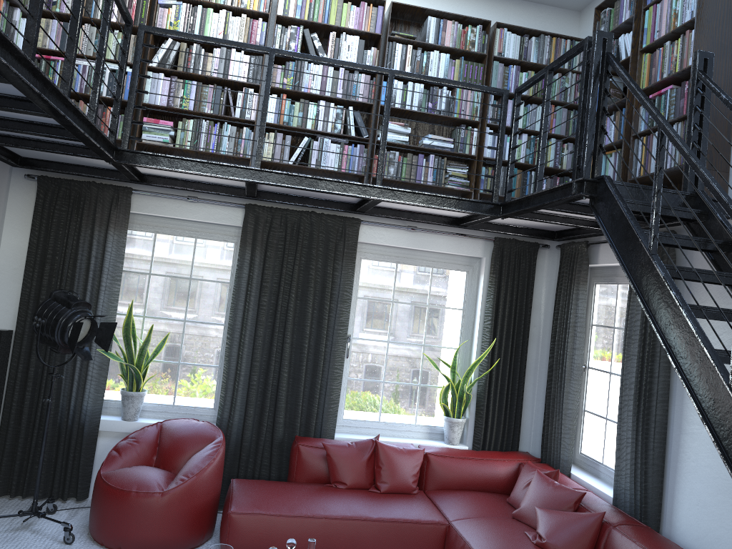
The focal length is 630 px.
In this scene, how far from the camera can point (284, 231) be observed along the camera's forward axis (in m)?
5.08

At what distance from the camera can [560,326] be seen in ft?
16.8

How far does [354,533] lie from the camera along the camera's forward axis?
13.3 feet

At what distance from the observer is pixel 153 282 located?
5.10 meters

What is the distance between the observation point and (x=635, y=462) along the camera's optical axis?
3.97m

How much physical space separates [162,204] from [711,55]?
3.90m

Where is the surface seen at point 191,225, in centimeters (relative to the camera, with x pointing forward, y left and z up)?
(516, 142, 19)

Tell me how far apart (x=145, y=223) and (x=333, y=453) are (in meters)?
2.34

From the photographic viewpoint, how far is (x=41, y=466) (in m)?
4.13

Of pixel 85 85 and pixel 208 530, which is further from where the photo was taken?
pixel 85 85

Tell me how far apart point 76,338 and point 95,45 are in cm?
222

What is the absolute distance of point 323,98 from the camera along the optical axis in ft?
16.5

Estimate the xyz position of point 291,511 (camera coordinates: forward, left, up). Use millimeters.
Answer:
(4039, 476, -1673)

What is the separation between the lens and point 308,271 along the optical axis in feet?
16.6

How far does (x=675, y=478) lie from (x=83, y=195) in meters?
4.48

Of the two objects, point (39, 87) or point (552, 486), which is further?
point (552, 486)

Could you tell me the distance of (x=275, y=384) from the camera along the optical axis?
16.4ft

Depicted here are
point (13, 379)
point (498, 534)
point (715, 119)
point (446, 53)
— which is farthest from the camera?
point (446, 53)

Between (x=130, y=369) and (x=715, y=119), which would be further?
(x=130, y=369)

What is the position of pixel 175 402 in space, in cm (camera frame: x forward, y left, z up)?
(508, 153, -123)

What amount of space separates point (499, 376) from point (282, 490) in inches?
79.4

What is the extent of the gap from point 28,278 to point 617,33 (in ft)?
15.4

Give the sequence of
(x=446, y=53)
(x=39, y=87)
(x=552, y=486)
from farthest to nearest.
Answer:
(x=446, y=53)
(x=552, y=486)
(x=39, y=87)
